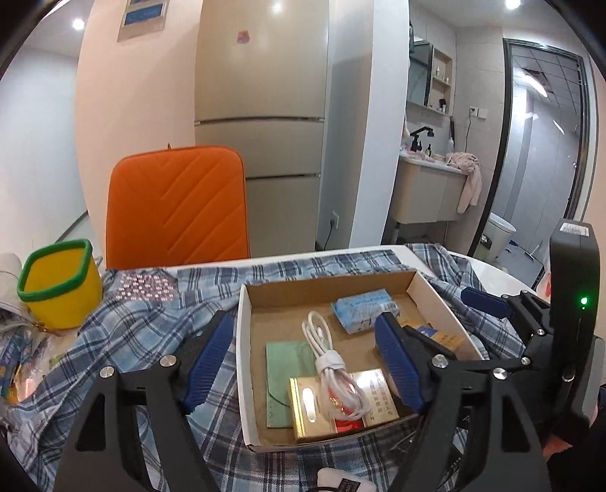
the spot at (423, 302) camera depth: 283 mm
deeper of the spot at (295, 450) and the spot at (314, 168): the spot at (314, 168)
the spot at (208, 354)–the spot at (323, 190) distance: 1553 mm
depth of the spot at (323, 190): 1553 mm
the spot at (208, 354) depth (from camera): 84 mm
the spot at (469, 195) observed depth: 1358 mm
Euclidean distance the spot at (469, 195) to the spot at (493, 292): 1437 mm
